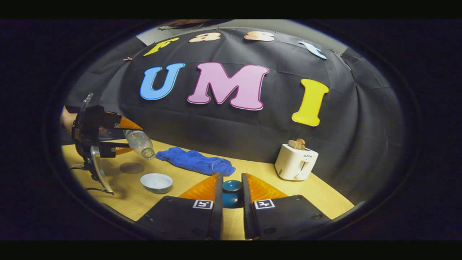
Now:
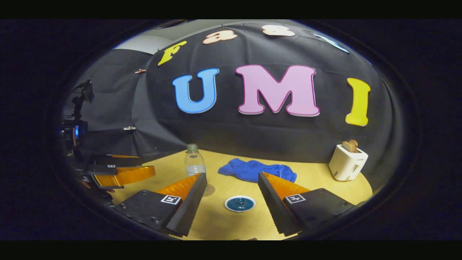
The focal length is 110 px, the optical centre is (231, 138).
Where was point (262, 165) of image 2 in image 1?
[201, 155]
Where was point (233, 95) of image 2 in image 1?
[188, 86]
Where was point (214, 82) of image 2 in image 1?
[176, 74]
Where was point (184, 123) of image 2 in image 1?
[142, 110]
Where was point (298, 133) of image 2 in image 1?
[241, 126]
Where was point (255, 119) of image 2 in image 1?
[200, 109]
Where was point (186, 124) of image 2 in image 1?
[143, 110]
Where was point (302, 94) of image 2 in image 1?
[248, 89]
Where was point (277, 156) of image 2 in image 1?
[221, 150]
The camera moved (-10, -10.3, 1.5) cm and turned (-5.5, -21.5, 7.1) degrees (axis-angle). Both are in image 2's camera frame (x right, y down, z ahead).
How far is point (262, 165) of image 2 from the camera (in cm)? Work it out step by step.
In image 1: (201, 155)
Lens distortion: too large to triangulate
Estimated depth ~ 54.5 cm
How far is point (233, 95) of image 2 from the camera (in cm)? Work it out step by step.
In image 1: (188, 86)
Lens distortion: too large to triangulate
Estimated depth ~ 48.5 cm
